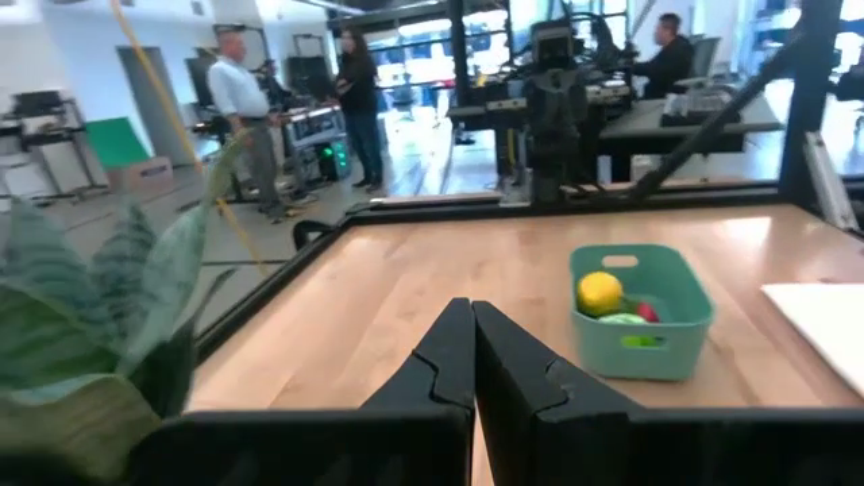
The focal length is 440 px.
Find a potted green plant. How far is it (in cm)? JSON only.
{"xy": [97, 348], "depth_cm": 16.6}
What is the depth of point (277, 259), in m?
2.966
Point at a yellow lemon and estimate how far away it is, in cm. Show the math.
Location: (598, 289)
Edges: (577, 294), (623, 294)
Span in the image = 623 − 577 = 46 px
Real span ≈ 4.2 cm
Depth = focal length × real span ÷ span in the image = 440 × 4.2 ÷ 46 = 40.2 cm
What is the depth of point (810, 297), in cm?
40.6
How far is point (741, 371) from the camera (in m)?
0.339
